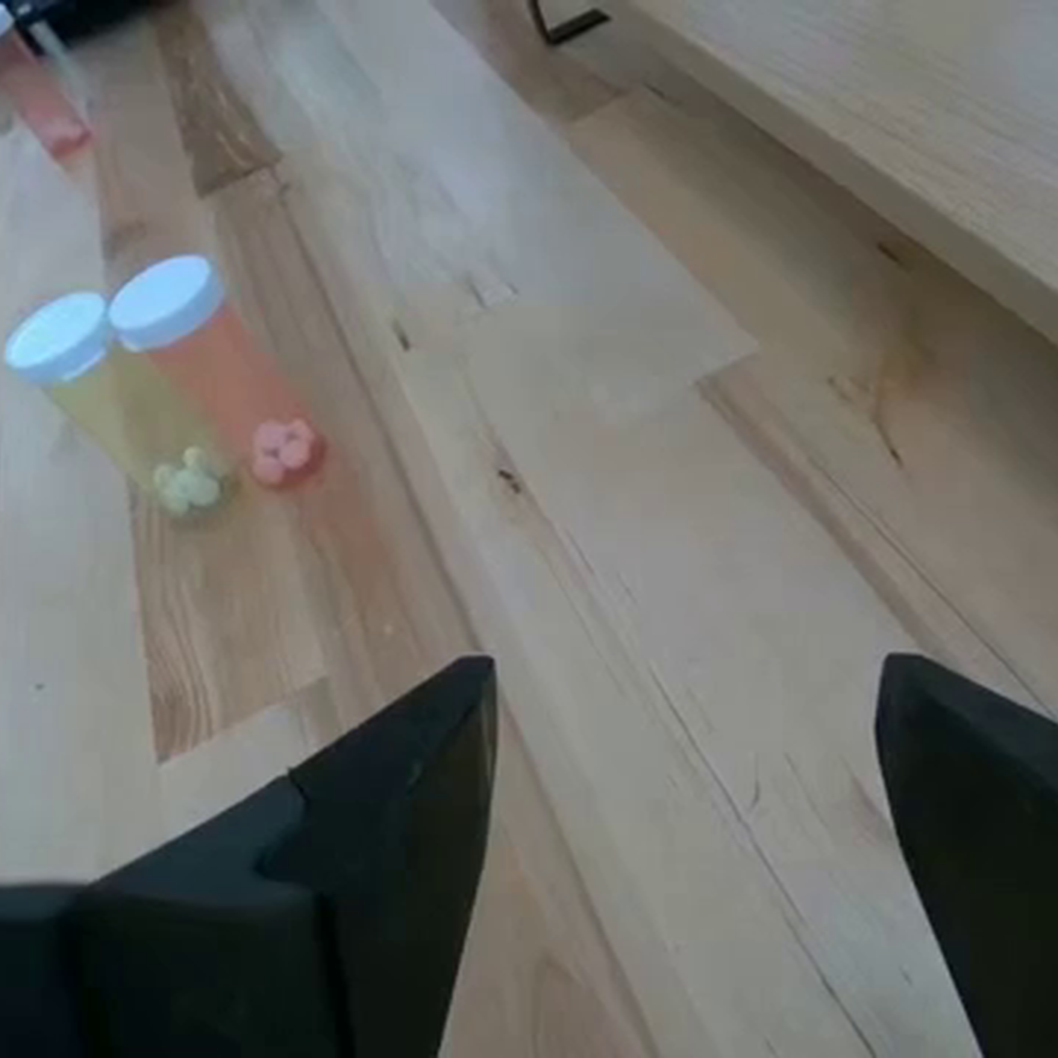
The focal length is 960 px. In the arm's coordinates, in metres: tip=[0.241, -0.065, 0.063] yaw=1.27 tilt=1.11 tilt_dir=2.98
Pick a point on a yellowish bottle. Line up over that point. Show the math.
Yellowish bottle: pixel (104, 398)
Where the gripper would land: (791, 914)
Offset right in the image ≈ -0.149 m
Offset up in the image ≈ 0.125 m
Image right, in the arm's axes = (cos(yaw), sin(yaw)) = (cos(1.27), sin(1.27)) = (0.296, 0.955)
Image up, in the arm's axes = (-sin(yaw), cos(yaw)) = (-0.955, 0.296)
Move = offset right × image right + offset up × image up = -0.149 × (0.296, 0.955) + 0.125 × (-0.955, 0.296) = (-0.163, -0.105) m
Target = tip + move = (0.241, -0.065) + (-0.163, -0.105) = (0.078, -0.170) m
Length of the move = √((-0.163)² + (-0.105)²) = 0.194 m
Lined up before moving (within 0.02 m)? 0.194 ≥ 0.02, so no
